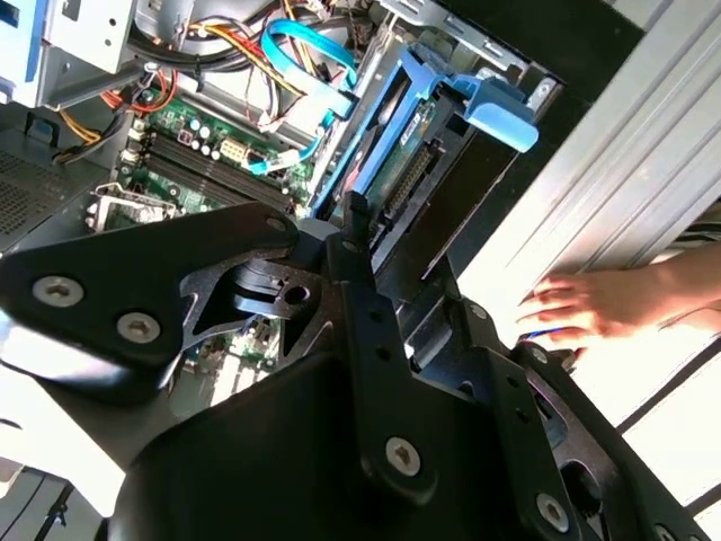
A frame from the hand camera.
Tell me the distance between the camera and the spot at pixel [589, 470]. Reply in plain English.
0.094 m.
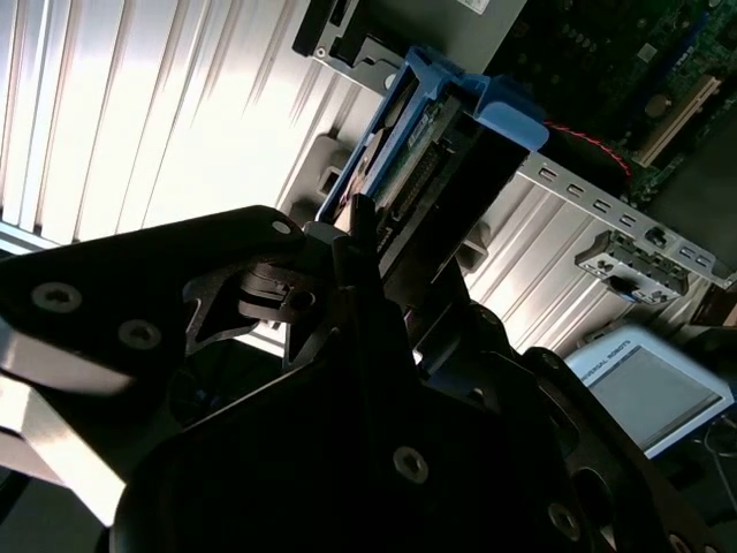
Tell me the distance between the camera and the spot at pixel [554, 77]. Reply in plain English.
0.389 m.
